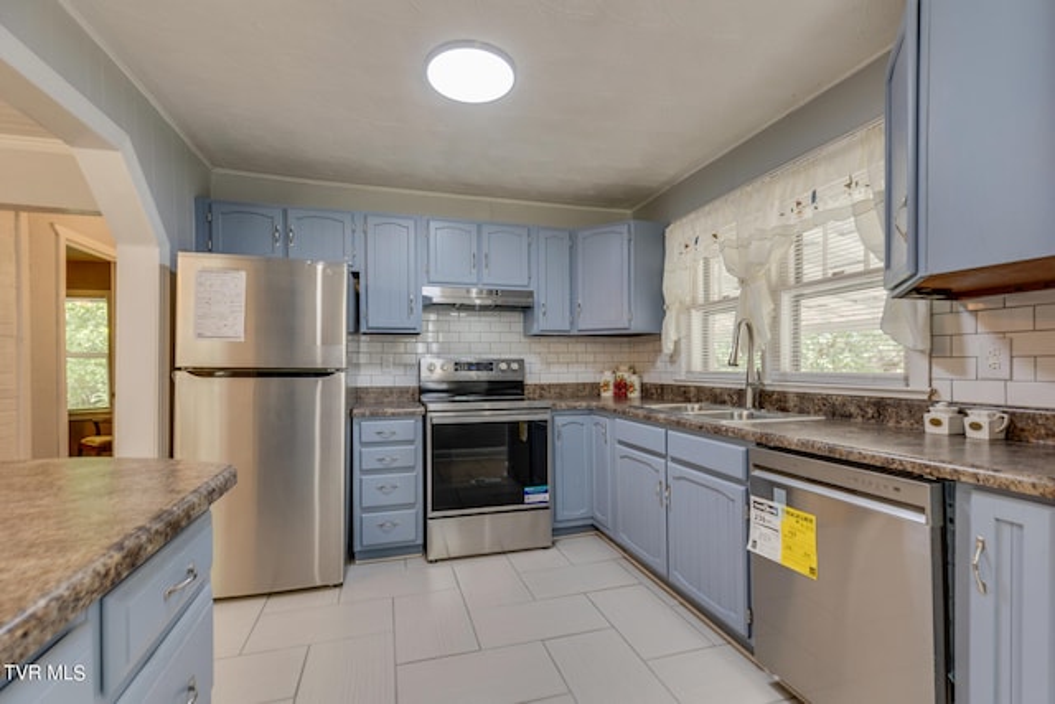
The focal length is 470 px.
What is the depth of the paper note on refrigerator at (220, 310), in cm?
235.0
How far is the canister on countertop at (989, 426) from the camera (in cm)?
150.5
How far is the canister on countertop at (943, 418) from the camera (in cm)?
161.4
